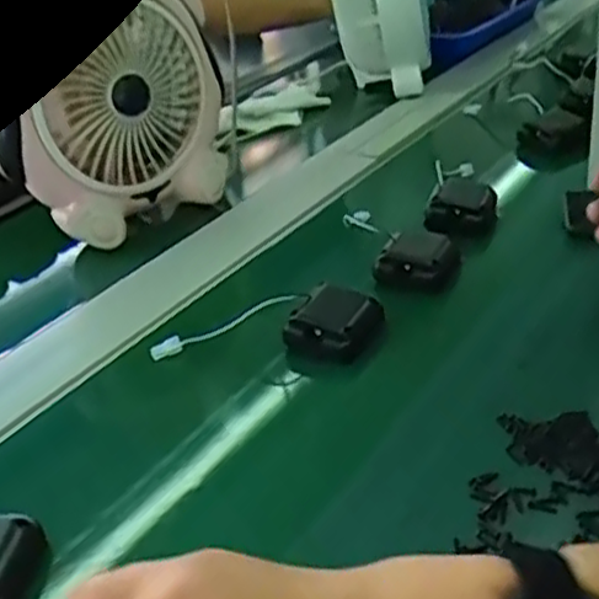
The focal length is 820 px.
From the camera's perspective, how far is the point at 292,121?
46.59 inches

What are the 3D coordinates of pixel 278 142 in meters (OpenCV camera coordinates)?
(-0.028, -0.217, 1.138)

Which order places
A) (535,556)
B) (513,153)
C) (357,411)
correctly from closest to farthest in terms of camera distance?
(535,556)
(357,411)
(513,153)

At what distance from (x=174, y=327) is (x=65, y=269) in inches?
5.91

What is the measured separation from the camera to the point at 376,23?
3.760 ft

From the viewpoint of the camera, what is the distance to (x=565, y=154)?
106.0 cm

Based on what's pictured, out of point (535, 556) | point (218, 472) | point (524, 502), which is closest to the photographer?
point (535, 556)

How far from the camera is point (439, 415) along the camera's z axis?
75.5 centimetres

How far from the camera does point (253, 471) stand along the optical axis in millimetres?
921

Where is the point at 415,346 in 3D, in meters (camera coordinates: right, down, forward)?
(0.113, 0.046, 0.794)

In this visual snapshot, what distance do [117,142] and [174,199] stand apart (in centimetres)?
9.5

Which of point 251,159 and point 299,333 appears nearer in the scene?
point 299,333

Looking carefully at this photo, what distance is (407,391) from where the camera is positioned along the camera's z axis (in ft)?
2.651

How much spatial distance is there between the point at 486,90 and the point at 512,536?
0.807 metres

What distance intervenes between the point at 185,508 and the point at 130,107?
1.478 feet

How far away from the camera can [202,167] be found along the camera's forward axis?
0.917 meters

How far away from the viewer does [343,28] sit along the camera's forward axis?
119.5 cm

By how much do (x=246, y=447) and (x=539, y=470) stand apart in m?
0.464

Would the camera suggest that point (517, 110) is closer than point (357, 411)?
No

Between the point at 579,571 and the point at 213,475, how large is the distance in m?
0.694

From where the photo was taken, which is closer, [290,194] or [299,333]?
[299,333]

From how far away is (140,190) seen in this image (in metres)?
0.877

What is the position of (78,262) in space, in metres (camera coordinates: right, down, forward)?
(-0.236, -0.039, 0.884)
